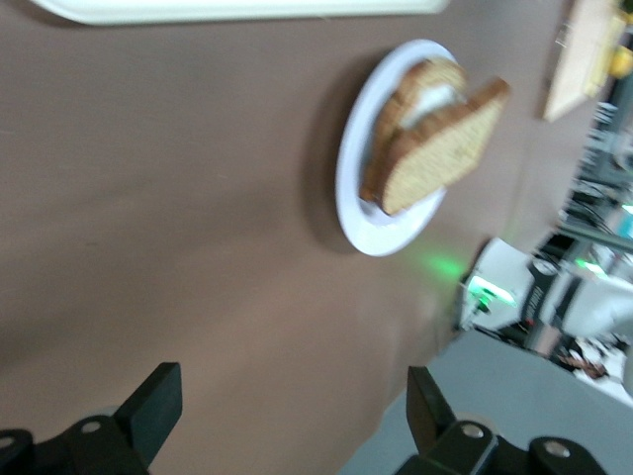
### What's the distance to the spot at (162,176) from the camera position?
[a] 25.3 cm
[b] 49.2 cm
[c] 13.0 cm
a

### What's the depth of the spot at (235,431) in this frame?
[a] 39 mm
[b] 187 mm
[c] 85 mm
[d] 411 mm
d

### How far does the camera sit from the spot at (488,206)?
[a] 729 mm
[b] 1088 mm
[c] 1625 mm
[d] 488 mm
a

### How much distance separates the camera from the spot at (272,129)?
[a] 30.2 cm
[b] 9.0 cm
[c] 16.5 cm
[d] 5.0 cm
a

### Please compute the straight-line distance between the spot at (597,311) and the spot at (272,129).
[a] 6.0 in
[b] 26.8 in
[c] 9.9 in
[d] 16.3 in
b

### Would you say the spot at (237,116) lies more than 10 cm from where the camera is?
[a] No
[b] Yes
b

